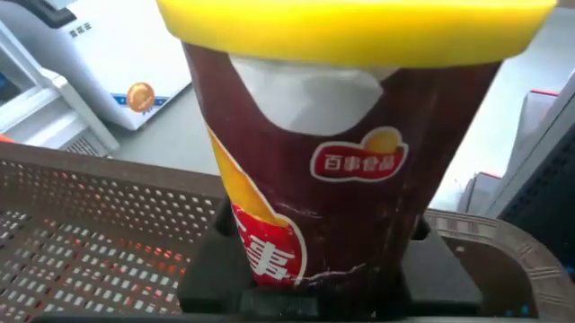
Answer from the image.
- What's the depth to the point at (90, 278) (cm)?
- 25.4 cm
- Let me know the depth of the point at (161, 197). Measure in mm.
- 223 mm
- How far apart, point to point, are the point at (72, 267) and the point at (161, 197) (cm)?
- 12.6 cm
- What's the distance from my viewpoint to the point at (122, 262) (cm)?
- 25.8 cm
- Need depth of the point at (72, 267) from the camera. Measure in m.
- 0.263 m
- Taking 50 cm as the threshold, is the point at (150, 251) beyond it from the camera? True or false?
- False
